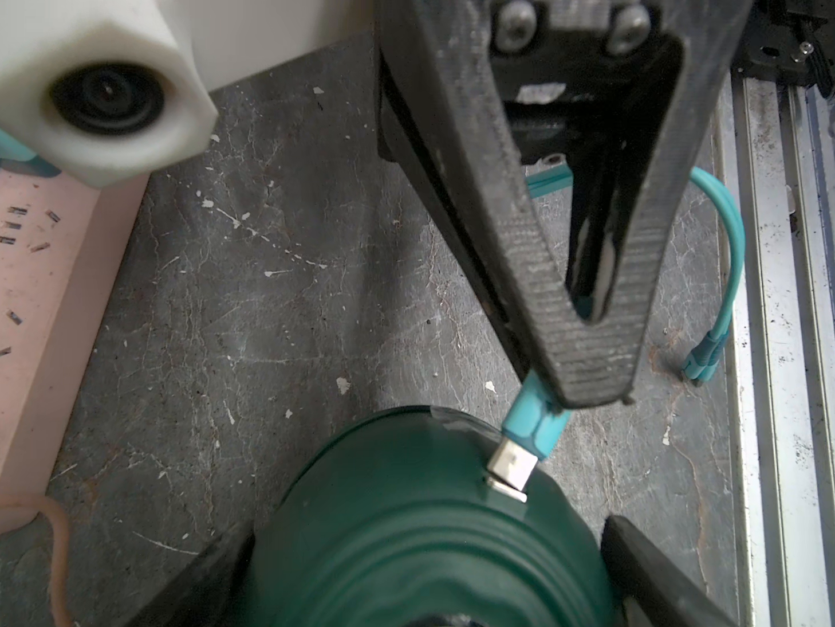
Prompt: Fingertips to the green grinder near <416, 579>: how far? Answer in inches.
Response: around 1.3 inches

